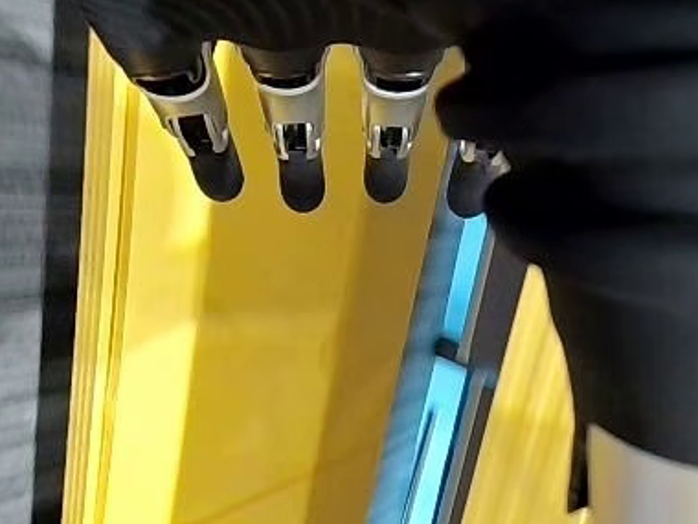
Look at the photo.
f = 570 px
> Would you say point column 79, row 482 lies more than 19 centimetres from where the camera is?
Yes
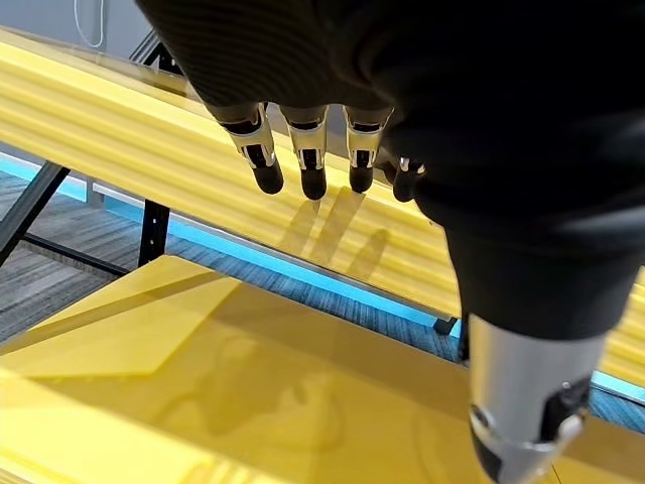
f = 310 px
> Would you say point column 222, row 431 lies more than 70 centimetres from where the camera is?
No
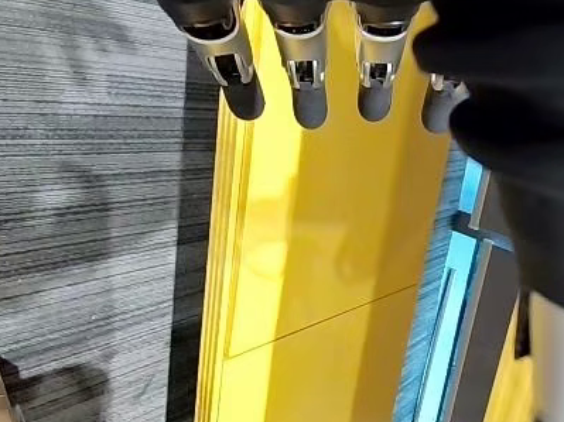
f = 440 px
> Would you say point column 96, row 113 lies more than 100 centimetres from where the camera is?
No
